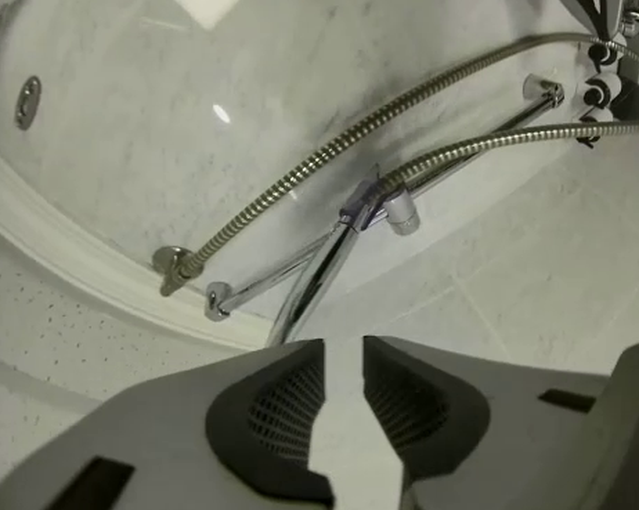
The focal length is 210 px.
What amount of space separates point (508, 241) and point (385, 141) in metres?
0.346

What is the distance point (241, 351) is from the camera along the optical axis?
42.3 centimetres

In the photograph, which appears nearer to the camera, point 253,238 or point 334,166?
point 334,166

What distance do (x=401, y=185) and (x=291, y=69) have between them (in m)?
0.158

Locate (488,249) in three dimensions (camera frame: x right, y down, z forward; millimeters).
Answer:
(343, -5, 349)

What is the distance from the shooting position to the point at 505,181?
0.299 meters

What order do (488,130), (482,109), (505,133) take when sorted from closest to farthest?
(505,133) < (482,109) < (488,130)

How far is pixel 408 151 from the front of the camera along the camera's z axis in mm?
226

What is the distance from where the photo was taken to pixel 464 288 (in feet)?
1.150

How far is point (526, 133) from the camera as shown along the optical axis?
13.0cm

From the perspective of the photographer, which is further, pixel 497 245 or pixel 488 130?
pixel 497 245

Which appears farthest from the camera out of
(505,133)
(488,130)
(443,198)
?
(443,198)

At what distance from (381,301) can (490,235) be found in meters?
0.278

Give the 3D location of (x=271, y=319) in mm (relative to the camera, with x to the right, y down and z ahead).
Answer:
(-108, 147, 468)

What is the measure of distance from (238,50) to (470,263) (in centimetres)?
48.5

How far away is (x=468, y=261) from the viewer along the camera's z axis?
36.6 cm

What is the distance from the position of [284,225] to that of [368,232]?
135 millimetres

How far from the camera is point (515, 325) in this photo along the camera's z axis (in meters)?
0.267

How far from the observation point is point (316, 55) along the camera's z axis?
0.458 feet

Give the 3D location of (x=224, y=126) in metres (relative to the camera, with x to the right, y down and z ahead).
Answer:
(-0.094, -0.122, 0.174)

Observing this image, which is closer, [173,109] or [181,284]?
[173,109]

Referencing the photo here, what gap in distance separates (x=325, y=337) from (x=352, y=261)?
0.690ft

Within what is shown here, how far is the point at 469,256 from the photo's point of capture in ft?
1.210
